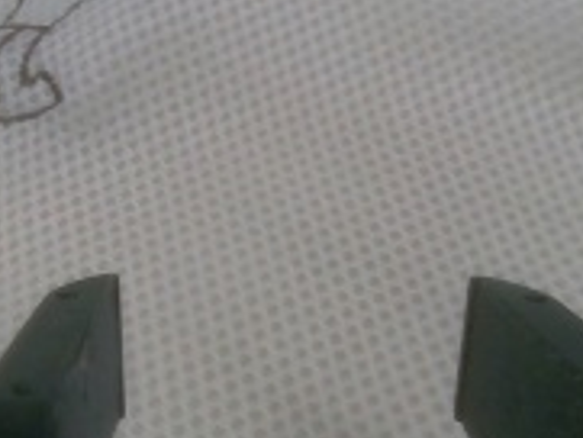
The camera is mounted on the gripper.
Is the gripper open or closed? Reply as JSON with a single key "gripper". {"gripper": "open"}
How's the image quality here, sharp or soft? It's soft and a bit blurry, like a low-resolution frame.
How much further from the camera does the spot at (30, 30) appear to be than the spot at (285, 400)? 2.0 inches.
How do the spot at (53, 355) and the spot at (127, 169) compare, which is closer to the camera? The spot at (53, 355).
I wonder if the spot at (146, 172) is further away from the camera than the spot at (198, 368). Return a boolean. True
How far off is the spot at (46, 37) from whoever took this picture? 8.0 inches.
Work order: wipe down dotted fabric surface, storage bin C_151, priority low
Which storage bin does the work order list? The work order lists storage bin C_151.
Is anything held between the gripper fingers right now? No, the space between the fingers is empty.
